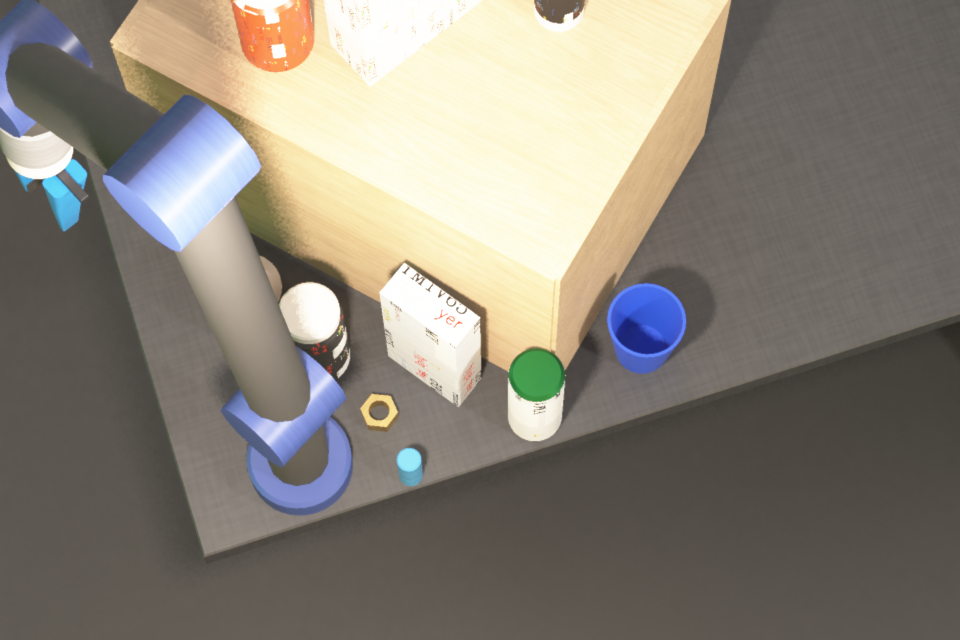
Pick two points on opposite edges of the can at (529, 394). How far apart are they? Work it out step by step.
Real size ≈ 5.2 cm
Edge pixels: (508, 394), (563, 394)
Apparent size = 563 − 508 = 55 px
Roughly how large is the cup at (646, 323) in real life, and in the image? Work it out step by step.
Real size ≈ 8.2 cm
Edge pixels: (636, 285), (659, 366)
Apparent size = √((659 − 636)² + (366 − 285)²) = 84 px
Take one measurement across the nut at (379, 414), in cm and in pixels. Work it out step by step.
Real size ≈ 4.0 cm
Edge pixels: (371, 394), (387, 431)
Apparent size = √((387 − 371)² + (431 − 394)²) = 40 px
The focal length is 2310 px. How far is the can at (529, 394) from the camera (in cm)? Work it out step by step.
Depth = focal length × real size ÷ apparent size = 2310 × 5.2 ÷ 55 = 218.4 cm
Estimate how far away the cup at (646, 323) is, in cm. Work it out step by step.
Depth = focal length × real size ÷ apparent size = 2310 × 8.2 ÷ 84 = 225.5 cm
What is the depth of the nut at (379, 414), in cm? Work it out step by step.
Depth = focal length × real size ÷ apparent size = 2310 × 4.0 ÷ 40 = 231.0 cm
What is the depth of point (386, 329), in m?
2.222
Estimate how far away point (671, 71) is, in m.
2.063
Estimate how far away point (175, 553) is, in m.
3.076
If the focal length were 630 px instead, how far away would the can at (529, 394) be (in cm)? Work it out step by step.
Depth = focal length × real size ÷ apparent size = 630 × 5.2 ÷ 55 = 59.6 cm
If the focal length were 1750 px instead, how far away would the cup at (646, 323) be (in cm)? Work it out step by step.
Depth = focal length × real size ÷ apparent size = 1750 × 8.2 ÷ 84 = 170.8 cm
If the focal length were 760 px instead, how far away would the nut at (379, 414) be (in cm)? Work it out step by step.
Depth = focal length × real size ÷ apparent size = 760 × 4.0 ÷ 40 = 76.0 cm
